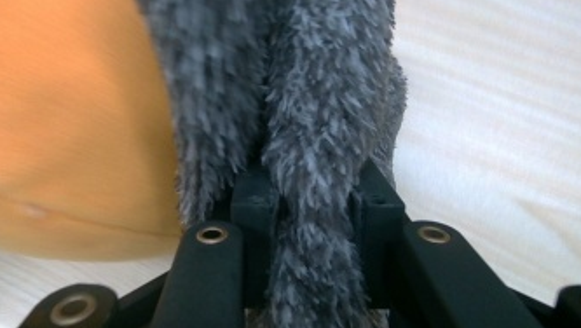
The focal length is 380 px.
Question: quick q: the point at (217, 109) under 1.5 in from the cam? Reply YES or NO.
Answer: NO

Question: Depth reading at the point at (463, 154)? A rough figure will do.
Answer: 7 in

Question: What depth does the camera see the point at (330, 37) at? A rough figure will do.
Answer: 3 in

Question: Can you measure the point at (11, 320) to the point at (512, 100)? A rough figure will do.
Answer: 9 in

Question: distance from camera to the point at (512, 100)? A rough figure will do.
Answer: 7 in

